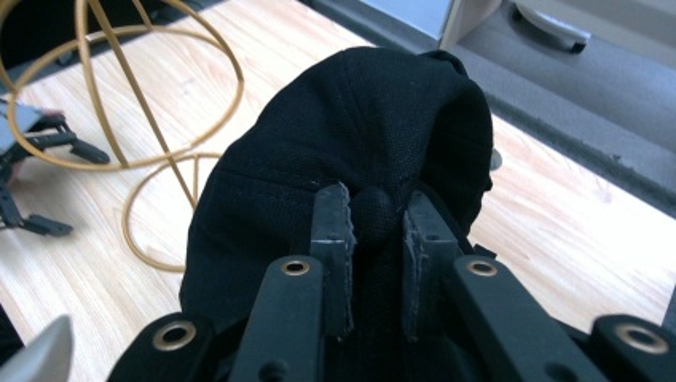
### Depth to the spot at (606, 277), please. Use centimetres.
38.4 cm.

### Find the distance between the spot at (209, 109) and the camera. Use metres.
0.494 m.

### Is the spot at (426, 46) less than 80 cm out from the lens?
No.

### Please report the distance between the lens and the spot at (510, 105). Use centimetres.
142.9 cm.

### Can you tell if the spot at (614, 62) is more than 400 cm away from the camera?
No.

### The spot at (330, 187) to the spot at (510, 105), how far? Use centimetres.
154.8 cm.

